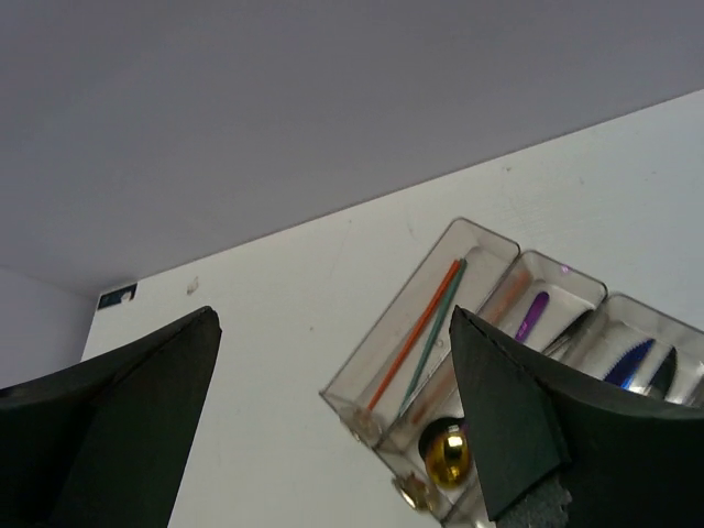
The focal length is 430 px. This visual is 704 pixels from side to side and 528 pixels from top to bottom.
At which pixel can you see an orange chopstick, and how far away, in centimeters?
(417, 333), 46.8 centimeters

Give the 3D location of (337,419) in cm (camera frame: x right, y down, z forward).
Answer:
(-1.7, 16.4, 47.3)

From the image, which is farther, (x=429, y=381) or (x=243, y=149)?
(x=243, y=149)

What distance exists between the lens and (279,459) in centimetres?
48.8

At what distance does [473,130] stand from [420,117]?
64 mm

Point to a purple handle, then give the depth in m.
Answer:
(530,315), 0.415 m

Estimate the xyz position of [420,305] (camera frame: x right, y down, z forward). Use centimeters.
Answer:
(7.6, 3.9, 48.0)

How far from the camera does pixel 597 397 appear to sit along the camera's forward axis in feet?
0.246

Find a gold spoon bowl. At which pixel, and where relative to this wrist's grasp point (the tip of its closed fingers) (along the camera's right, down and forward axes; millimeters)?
(448, 453), offset (93, 149, 238)

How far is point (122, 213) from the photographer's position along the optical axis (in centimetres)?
62.6

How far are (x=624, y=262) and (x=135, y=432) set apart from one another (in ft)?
1.405

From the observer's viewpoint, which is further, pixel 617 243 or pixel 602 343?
pixel 617 243

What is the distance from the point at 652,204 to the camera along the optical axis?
404 millimetres

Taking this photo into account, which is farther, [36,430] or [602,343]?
[602,343]

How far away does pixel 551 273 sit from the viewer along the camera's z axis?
396 mm

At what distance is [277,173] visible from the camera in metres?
0.550

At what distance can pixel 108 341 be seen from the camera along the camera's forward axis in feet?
2.498

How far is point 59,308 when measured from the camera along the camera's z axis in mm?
813

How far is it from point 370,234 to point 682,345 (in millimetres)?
345

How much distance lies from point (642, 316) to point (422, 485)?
9.00 inches

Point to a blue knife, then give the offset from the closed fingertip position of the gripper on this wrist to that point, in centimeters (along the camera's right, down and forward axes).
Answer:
[633,361], offset (24.2, 6.0, 20.8)
